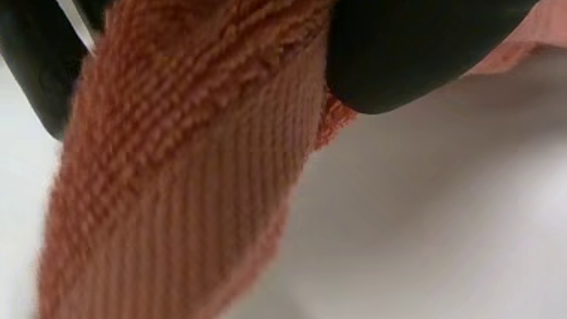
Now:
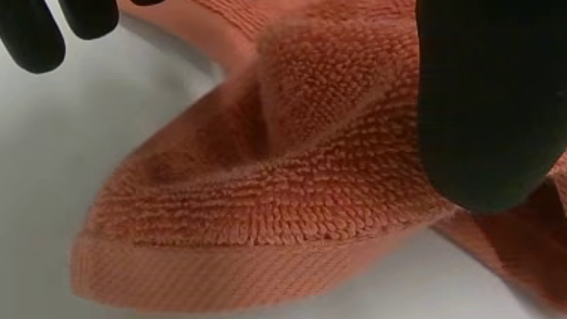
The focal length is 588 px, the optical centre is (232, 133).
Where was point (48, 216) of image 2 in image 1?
out of view
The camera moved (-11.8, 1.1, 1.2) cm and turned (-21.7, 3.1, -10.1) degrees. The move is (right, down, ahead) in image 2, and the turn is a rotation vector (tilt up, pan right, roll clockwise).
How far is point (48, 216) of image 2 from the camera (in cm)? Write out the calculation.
Same point in image 1: out of view, so can't triangulate
Estimated depth: about 17.3 cm
